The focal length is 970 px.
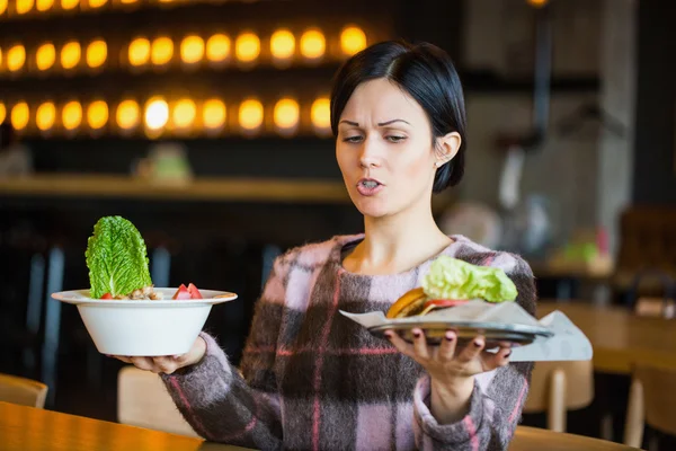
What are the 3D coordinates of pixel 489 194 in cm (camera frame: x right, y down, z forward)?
(112, -23, 716)

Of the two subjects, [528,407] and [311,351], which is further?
[528,407]

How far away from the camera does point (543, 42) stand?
6.29 meters

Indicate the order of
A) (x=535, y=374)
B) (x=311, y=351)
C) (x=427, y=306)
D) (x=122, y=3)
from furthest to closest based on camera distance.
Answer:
(x=122, y=3), (x=535, y=374), (x=311, y=351), (x=427, y=306)

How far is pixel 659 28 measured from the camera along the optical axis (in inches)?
318

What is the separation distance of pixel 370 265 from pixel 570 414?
202 centimetres

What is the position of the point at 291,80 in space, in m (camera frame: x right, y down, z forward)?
(-0.37, -1.14, 7.62)

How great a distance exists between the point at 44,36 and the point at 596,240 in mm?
5276

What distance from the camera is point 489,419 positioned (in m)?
1.15

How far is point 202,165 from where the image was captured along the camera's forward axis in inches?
314

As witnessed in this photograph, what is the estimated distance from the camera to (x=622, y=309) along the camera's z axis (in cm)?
372

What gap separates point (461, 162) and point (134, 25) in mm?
7123

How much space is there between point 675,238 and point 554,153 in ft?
3.43

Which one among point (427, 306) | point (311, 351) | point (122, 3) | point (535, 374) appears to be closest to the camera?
point (427, 306)

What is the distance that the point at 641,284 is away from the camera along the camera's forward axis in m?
6.03

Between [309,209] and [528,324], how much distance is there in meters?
6.22

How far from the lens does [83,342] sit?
6.39 metres

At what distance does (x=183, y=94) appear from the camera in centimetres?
801

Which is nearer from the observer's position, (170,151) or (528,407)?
(528,407)

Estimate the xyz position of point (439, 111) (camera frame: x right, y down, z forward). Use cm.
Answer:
(14, -16, 136)

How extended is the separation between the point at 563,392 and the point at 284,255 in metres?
1.04

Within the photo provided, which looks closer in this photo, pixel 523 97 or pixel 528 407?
pixel 528 407

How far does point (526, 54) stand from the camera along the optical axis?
23.6 feet
